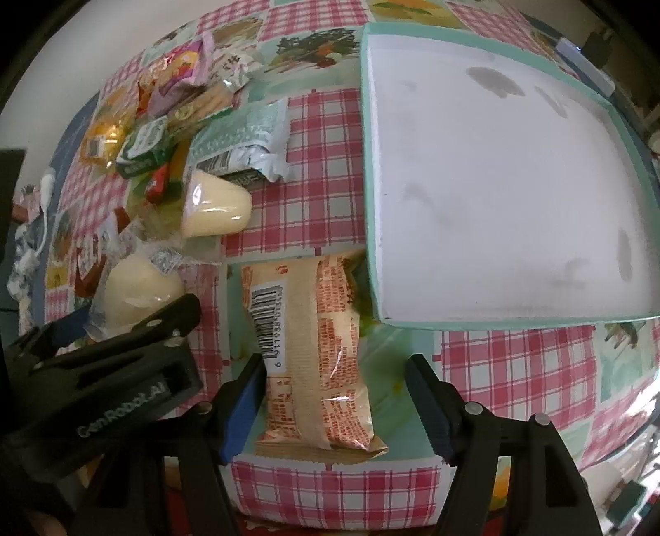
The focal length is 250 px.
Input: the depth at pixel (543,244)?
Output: Roughly 0.114 metres from the viewpoint.
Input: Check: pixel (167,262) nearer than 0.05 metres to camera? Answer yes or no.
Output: no
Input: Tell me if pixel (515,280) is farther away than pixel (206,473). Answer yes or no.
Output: yes
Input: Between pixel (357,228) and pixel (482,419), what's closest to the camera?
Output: The nearer one is pixel (482,419).
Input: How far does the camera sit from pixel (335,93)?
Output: 0.144 metres, roughly.
